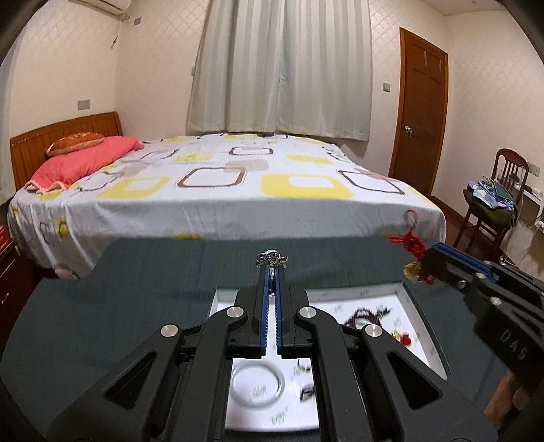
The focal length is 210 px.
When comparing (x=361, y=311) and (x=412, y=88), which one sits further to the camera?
(x=412, y=88)

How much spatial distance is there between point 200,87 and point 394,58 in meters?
1.954

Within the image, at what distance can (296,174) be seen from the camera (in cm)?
70.2

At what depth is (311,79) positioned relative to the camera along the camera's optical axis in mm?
1477

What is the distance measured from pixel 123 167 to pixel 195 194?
0.651m

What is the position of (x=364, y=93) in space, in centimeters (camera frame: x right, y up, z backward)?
(85.5, 117.1, -155.7)

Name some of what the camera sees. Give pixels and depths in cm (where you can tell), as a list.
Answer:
- small silver ornament (272, 259): 13.1 cm
- white-lined jewelry tray (413, 308): 27.0 cm
- wooden door (420, 109): 163.8 cm
- chair (488, 216)
- dark bead string (367, 315)
- white bangle (257, 384)

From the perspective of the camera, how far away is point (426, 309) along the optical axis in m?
0.286

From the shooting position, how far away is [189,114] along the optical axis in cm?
160.6

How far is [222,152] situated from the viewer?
104.3 centimetres

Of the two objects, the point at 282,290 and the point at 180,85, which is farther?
the point at 180,85

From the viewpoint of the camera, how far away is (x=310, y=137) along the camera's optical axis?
5.741 ft

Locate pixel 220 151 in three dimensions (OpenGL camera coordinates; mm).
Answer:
(-278, 364, -1060)

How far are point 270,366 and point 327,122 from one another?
6.063 ft

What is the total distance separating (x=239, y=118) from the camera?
1624 mm

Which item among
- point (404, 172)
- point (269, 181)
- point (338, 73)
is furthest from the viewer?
point (404, 172)

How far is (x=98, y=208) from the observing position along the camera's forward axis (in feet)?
1.602

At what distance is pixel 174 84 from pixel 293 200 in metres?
1.805
